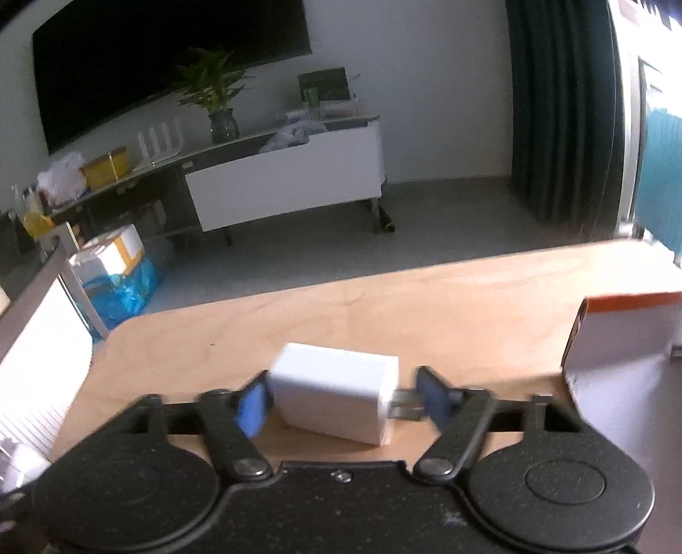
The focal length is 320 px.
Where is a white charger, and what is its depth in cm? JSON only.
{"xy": [337, 396], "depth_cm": 10.4}
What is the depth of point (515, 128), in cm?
107.8
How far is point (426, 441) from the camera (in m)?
0.123
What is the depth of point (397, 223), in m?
1.156
